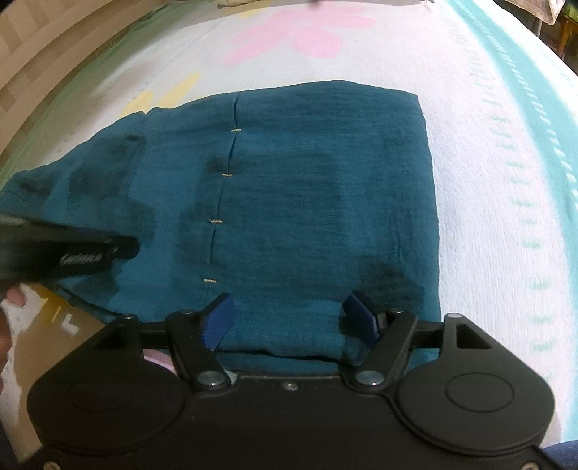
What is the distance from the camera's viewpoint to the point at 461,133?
0.619ft

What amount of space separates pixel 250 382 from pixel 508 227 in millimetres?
195

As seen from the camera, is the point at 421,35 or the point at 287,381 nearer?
the point at 287,381

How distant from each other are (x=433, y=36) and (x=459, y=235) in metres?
0.313

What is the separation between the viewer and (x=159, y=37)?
0.465m

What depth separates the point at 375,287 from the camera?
13.1 centimetres

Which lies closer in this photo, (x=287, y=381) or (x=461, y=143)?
(x=287, y=381)

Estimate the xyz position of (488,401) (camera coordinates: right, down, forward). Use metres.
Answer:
(0.045, 0.036, 0.042)

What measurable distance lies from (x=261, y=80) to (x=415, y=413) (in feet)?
1.028

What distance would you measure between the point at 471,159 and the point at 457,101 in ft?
0.265

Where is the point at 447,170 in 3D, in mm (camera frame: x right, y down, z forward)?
(119, -55, 177)

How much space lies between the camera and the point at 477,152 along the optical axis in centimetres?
17.8

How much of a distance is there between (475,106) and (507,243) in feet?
0.489

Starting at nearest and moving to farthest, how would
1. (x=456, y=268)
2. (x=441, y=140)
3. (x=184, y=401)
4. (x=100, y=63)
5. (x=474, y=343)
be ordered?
(x=184, y=401) → (x=474, y=343) → (x=456, y=268) → (x=441, y=140) → (x=100, y=63)

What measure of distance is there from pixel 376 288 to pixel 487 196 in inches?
4.83

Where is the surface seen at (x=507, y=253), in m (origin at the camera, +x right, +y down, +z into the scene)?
(0.148, 0.007, 0.143)

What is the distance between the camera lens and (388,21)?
0.942ft

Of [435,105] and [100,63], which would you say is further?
[100,63]

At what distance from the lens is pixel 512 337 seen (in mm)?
122

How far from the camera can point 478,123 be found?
19.0cm

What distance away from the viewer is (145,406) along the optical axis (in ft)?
0.142

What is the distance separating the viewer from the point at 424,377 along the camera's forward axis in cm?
5.3

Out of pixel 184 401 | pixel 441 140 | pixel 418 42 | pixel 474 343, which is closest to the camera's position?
pixel 184 401
